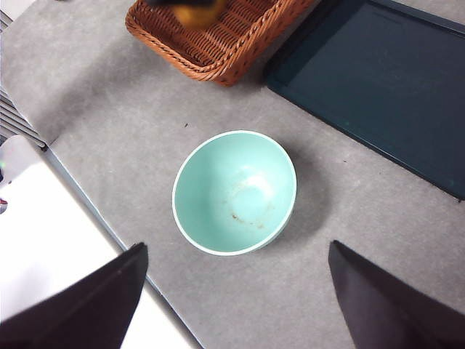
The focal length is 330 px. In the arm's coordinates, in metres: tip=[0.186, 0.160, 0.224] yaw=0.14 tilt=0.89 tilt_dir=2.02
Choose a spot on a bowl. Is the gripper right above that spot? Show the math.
Bowl: at (235, 189)
Spot straight below the gripper: (314, 302)
Error right in the picture ≈ -0.073 m
Error up in the picture ≈ 0.115 m
Picture right, in the arm's axes = (cos(yaw), sin(yaw)) = (cos(0.14), sin(0.14)) = (0.990, 0.140)
Picture up, in the arm's axes = (-sin(yaw), cos(yaw)) = (-0.140, 0.990)
Move = error right × picture right + error up × picture up = -0.073 × (0.990, 0.140) + 0.115 × (-0.140, 0.990) = (-0.088, 0.104) m
Goal = tip + move = (0.186, 0.160) + (-0.088, 0.104) = (0.098, 0.264) m
Distance to move = √((-0.088)² + 0.104²) = 0.136 m
Lined up (within 0.02 m)? 0.136 ≥ 0.02, so no
